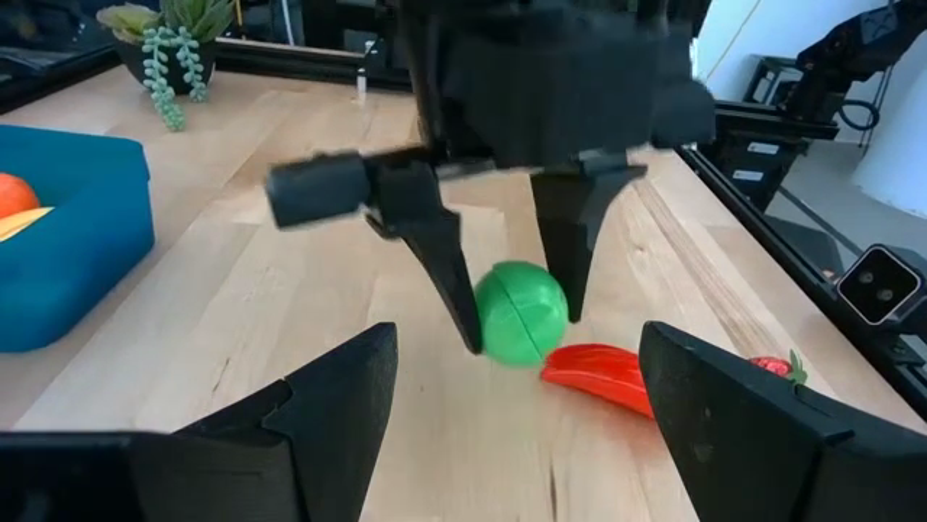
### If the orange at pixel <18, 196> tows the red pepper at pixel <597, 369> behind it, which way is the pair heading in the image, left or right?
Left

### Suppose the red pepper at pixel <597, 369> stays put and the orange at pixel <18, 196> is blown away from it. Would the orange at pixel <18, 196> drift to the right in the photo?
No

